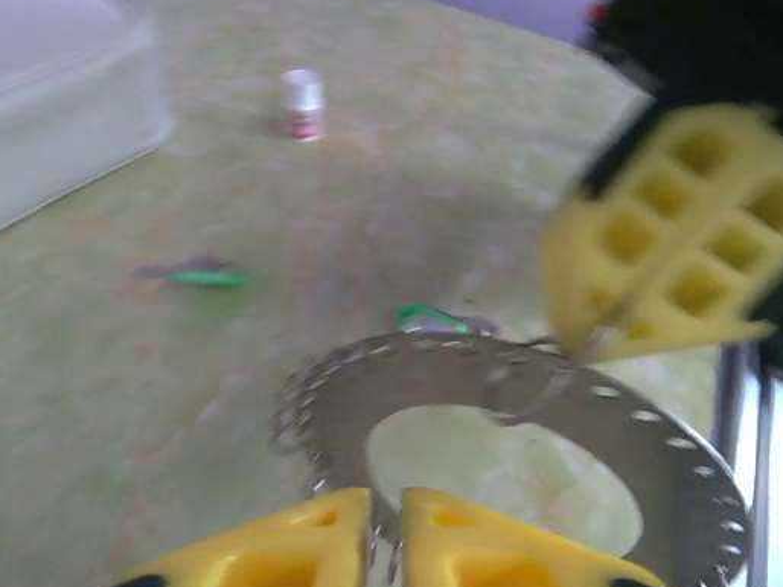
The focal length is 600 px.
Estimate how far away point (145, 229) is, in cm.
40.7
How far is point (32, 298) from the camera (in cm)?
35.9
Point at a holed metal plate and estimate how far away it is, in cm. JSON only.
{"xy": [693, 537], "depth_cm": 15.7}
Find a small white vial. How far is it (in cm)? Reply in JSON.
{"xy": [302, 83], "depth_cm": 45.6}
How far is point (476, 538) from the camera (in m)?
0.07
